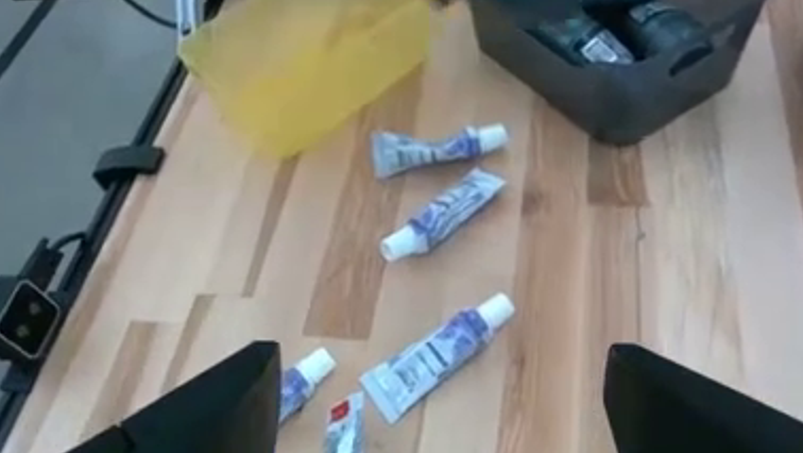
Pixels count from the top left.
Which of these is nearer to the robot's fingertips: the dark grey bin near (621, 101) or the separate tube near (400, 379)? the separate tube
